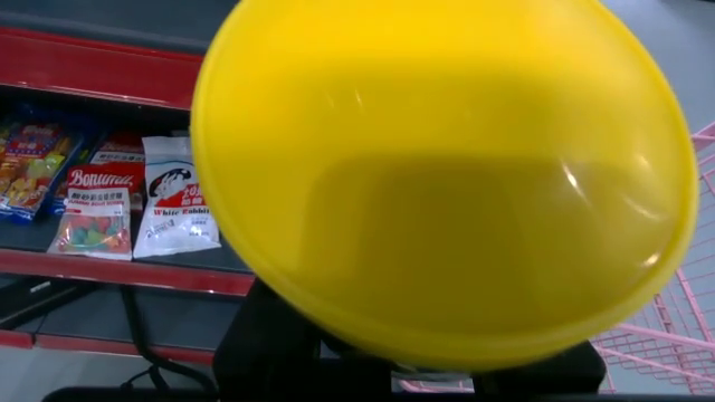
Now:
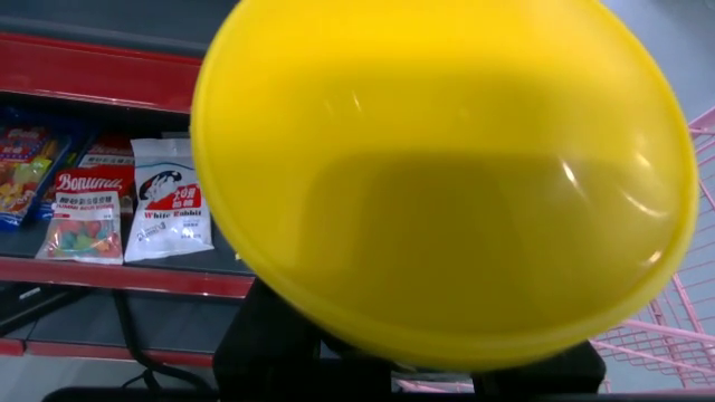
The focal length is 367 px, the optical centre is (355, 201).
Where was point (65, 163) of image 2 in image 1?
[77, 159]
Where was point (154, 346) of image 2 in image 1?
[160, 342]
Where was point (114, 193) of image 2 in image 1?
[125, 190]
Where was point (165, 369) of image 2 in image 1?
[171, 365]
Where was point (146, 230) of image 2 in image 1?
[155, 227]
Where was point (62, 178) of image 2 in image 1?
[74, 174]
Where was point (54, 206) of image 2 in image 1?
[66, 201]
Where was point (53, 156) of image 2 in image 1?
[66, 153]
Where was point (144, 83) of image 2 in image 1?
[159, 81]
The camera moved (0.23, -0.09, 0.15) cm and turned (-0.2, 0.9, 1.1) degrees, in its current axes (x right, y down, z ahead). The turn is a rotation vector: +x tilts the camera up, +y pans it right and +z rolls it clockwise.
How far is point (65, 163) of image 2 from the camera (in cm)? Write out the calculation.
In image 1: (77, 159)
Lens distortion: small
Without the rotation = (77, 159) rotated by (0.2, -0.9, -1.1) degrees = (67, 163)
Parallax in x = 67 - 65 = 2 px, too small to triangulate
Estimated depth ~ 65.4 cm
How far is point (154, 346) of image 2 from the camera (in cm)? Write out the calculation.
In image 1: (160, 342)
Lens distortion: small
Without the rotation = (160, 342) rotated by (0.2, -0.9, -1.1) degrees = (156, 346)
Parallax in x = 156 - 154 = 2 px, too small to triangulate
Estimated depth ~ 89.9 cm
